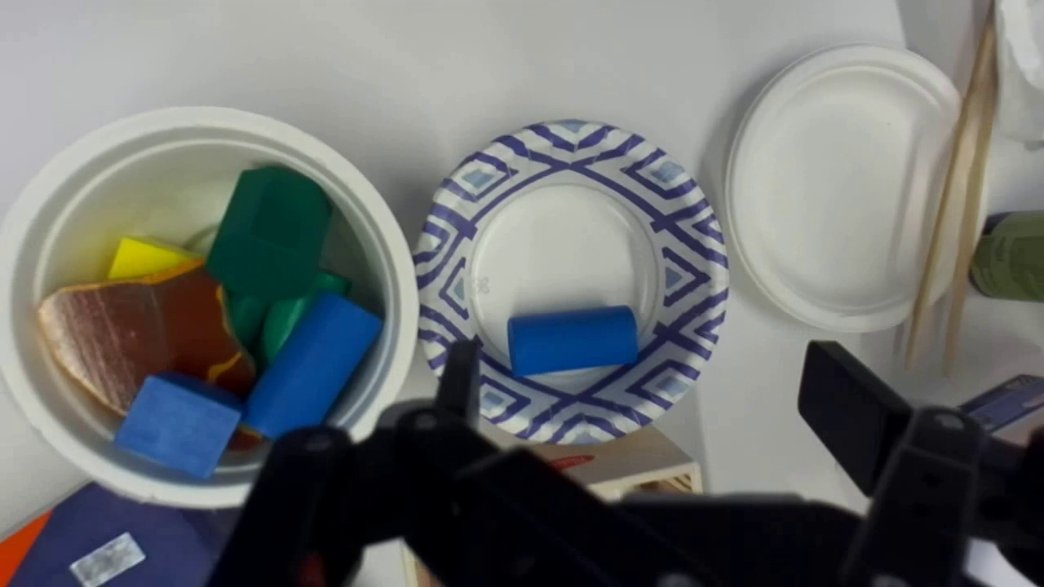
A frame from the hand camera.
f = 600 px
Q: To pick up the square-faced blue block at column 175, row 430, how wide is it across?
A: About 3.7 cm across.
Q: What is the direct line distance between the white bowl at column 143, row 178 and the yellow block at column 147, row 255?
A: It comes to 3.3 cm.
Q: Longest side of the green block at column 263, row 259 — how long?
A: 5.4 cm, roughly.
